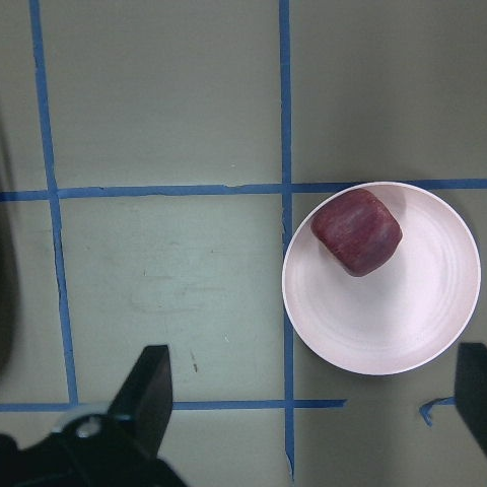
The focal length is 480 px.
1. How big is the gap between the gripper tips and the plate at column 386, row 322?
The fingertips are 36.0 cm from the plate at column 386, row 322.
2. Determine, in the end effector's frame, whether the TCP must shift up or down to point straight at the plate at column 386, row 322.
In the gripper's frame, the vertical direction toward the plate at column 386, row 322 is down.
